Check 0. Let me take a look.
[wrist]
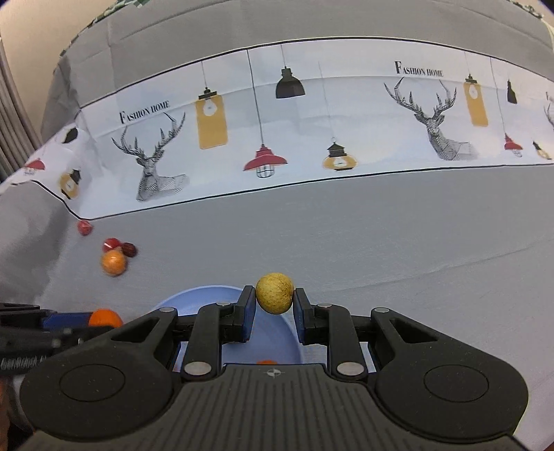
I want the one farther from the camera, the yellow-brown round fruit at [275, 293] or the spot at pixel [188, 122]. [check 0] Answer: the spot at pixel [188, 122]
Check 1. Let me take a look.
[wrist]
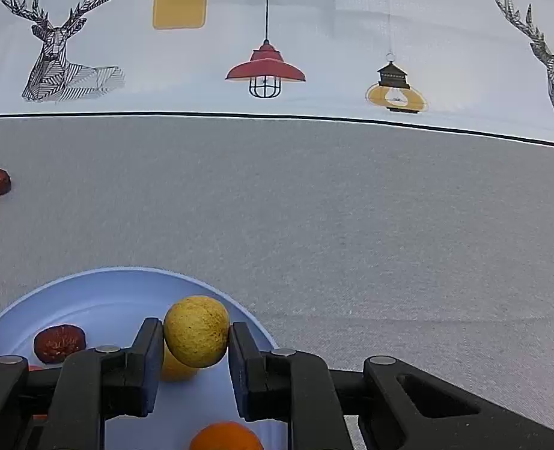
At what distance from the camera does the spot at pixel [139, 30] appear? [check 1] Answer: ~46.1 cm
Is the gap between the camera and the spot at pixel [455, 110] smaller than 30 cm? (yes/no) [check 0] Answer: no
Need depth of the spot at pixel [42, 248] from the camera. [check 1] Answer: ~30.4 cm
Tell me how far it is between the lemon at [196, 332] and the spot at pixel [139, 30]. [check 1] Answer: ~42.8 cm
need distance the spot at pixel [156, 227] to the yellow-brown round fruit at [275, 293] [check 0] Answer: ~34.4 cm
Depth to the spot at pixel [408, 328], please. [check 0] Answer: ~8.0 cm
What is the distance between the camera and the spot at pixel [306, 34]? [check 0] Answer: ~40.6 cm
